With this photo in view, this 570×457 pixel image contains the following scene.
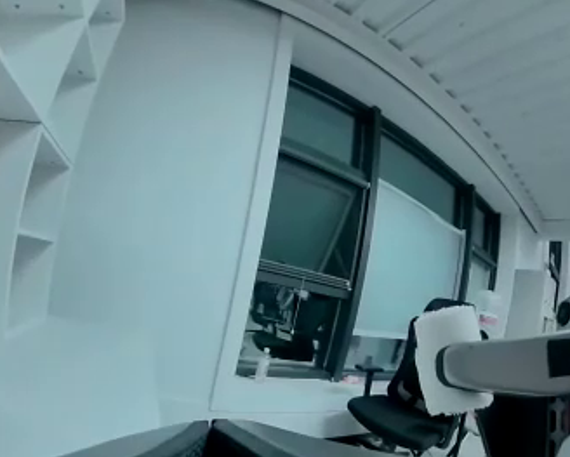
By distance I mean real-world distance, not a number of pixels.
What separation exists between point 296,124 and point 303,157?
1.059 feet

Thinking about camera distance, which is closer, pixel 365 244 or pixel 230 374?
pixel 230 374

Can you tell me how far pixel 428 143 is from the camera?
2558 millimetres

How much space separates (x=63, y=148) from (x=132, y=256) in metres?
0.521

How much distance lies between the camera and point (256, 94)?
1.375 m

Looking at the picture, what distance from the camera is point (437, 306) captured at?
64.54 inches

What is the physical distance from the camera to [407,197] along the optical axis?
234.9cm

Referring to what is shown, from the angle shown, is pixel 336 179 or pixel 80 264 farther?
pixel 336 179

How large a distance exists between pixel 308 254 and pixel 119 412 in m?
1.621

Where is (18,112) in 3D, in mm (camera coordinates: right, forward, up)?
(-516, 369, 292)

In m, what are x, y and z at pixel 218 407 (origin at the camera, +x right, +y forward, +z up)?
(-0.289, 1.061, -0.875)

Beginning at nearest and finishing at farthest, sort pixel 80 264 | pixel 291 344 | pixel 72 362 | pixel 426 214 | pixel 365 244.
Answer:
1. pixel 72 362
2. pixel 80 264
3. pixel 291 344
4. pixel 365 244
5. pixel 426 214

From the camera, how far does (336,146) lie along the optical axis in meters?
2.093

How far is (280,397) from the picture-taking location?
4.282ft

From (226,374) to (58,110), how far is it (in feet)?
4.232

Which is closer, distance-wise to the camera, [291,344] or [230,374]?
[230,374]

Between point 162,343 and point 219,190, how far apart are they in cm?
74.6

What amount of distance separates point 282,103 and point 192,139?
566 mm

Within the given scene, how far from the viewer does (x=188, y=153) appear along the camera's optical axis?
1.138 m

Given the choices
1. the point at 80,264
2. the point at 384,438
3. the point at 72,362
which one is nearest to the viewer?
the point at 72,362

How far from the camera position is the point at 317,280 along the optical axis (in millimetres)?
1734

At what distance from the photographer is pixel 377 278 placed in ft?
6.674

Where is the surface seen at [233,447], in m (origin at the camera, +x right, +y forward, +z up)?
(-0.014, 0.073, -0.079)
